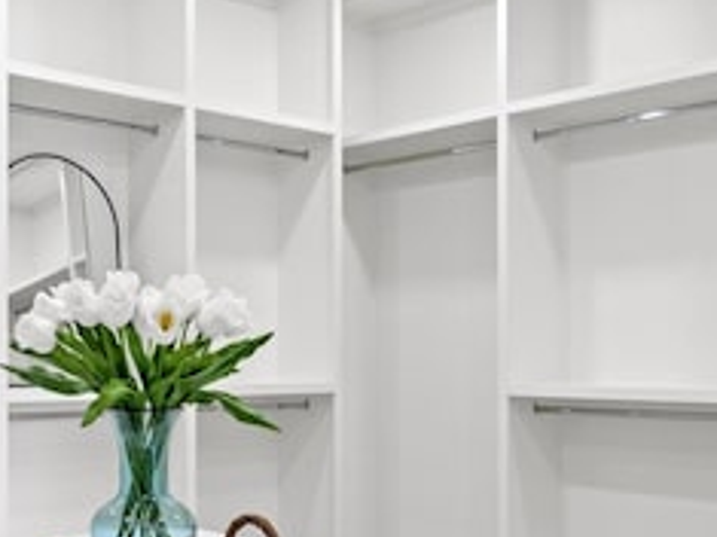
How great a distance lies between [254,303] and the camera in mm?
4443

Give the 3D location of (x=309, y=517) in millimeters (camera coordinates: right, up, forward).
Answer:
(-189, -947, 4312)

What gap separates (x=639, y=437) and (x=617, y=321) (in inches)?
15.6

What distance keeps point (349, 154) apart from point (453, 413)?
111 centimetres

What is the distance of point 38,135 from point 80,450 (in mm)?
1075

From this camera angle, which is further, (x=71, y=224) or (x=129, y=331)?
(x=71, y=224)

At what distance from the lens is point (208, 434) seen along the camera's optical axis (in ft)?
14.1

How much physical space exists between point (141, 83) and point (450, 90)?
1244 millimetres

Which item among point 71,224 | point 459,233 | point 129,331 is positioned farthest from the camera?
point 459,233

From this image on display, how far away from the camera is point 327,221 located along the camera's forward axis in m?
4.35

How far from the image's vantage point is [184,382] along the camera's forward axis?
153cm

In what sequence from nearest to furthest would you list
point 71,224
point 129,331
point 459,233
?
point 129,331 < point 71,224 < point 459,233

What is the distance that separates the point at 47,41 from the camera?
3.86 m

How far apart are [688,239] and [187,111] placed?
1.67 m

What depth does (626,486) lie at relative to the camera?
397 centimetres

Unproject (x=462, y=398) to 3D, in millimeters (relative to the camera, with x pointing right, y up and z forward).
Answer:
(387, -500, 4426)

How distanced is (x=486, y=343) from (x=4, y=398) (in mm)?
1879

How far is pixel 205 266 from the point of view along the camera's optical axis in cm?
426

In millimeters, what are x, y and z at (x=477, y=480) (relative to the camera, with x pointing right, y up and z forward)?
(438, -799, 4330)

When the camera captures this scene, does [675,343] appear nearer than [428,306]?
Yes

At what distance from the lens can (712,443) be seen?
3761 mm

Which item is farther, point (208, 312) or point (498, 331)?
point (498, 331)

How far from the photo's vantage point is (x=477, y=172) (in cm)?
443
